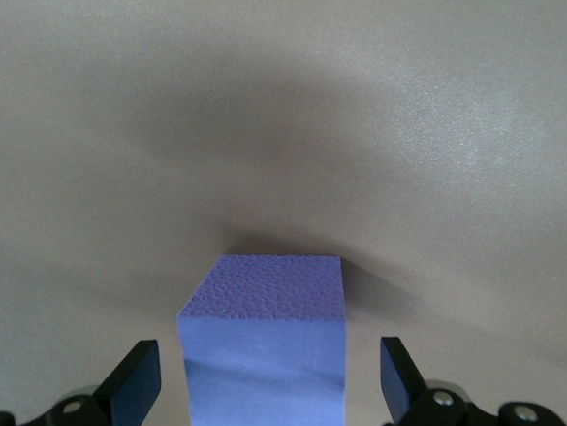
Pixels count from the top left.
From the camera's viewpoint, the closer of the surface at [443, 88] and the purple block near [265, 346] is the purple block near [265, 346].
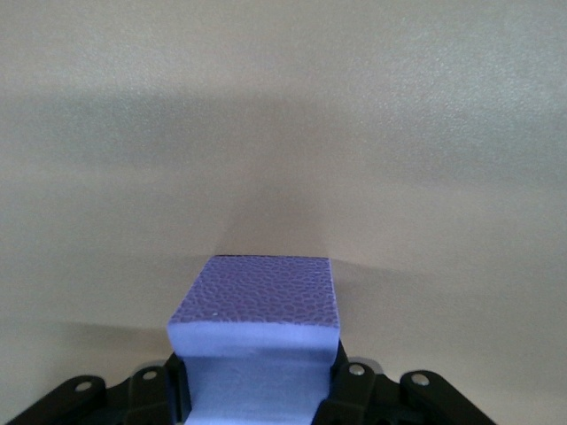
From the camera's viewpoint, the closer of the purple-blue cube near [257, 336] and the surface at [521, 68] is the purple-blue cube near [257, 336].
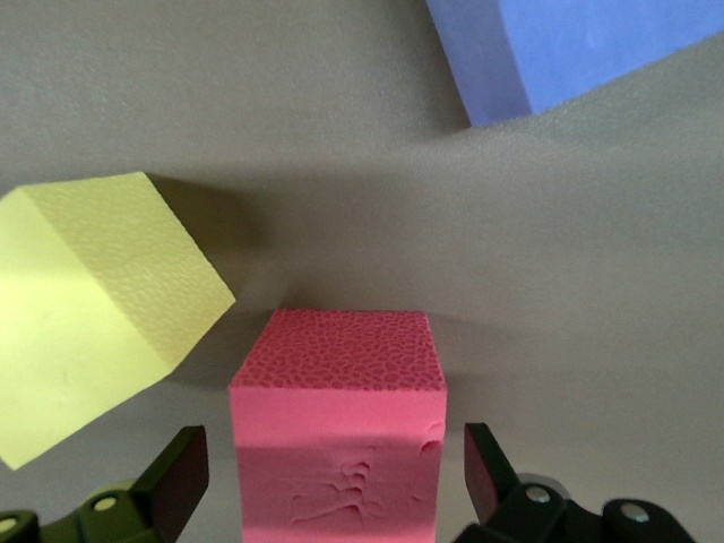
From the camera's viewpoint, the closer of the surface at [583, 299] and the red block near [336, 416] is the red block near [336, 416].
